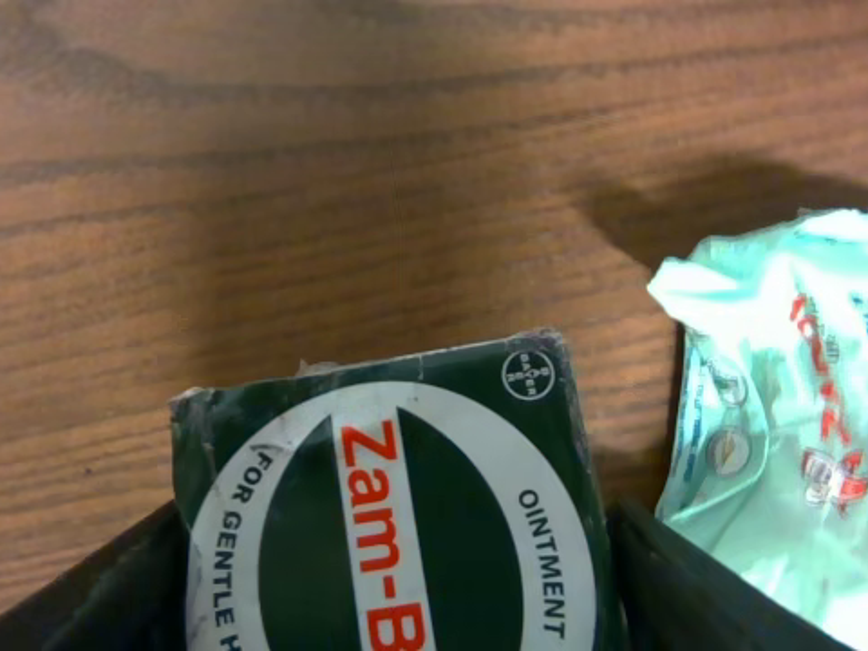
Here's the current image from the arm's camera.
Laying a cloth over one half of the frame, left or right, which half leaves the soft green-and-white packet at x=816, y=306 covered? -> right
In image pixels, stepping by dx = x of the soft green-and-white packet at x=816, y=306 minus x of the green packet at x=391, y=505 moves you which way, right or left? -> right
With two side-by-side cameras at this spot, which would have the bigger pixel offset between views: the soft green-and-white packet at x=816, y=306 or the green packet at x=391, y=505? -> the green packet
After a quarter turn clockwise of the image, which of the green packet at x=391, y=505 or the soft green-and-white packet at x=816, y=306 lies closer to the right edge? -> the soft green-and-white packet
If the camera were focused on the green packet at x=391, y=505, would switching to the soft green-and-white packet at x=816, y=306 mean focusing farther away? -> yes
